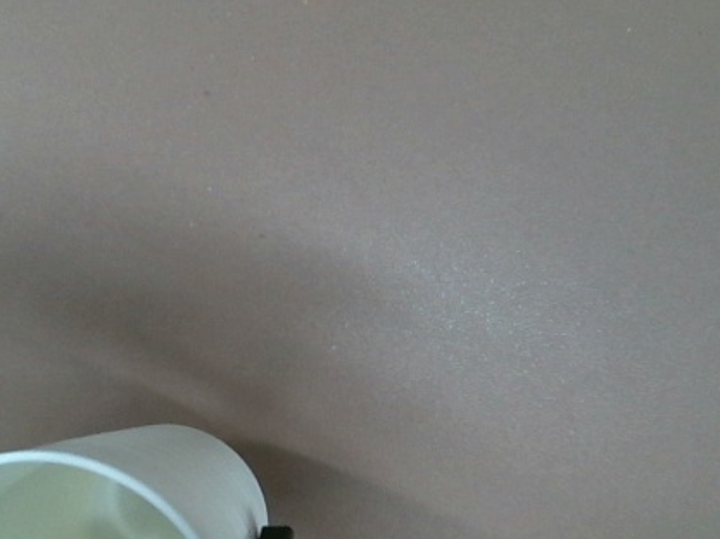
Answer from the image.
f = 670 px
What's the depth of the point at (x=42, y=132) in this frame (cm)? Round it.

It's roughly 21 cm from the lens.

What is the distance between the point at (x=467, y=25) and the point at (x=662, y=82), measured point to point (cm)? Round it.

roughly 6 cm

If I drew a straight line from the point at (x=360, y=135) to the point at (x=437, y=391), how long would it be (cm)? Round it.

I'd say 8 cm.

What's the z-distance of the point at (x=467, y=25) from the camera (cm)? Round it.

I'd estimate 22 cm.

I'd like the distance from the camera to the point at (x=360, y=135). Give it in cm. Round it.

It's 22 cm away.

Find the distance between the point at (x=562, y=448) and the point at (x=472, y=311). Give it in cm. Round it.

approx 5 cm

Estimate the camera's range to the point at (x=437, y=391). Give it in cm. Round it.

The camera is 21 cm from the point at (x=437, y=391).

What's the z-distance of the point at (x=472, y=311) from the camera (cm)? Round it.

I'd say 22 cm.

